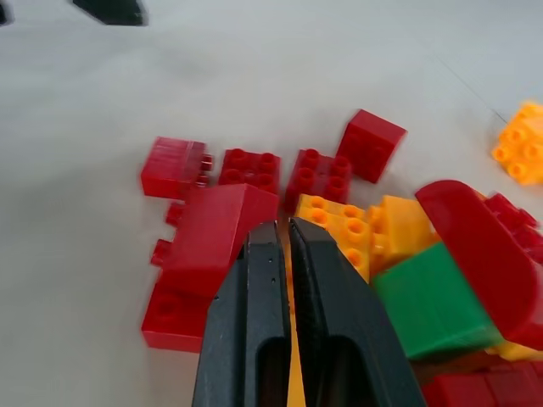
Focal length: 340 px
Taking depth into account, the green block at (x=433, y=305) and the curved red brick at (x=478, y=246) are 2.6 cm apart.
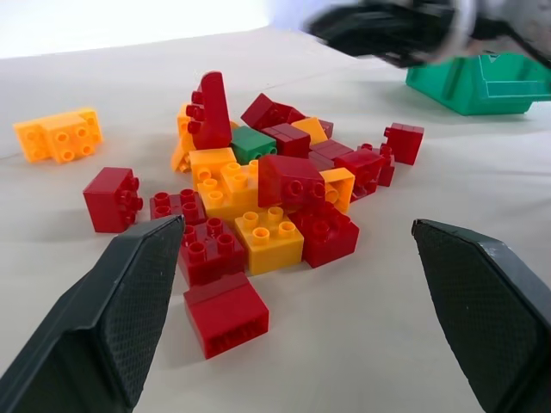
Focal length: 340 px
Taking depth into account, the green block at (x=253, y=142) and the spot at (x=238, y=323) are 15.2 cm apart.
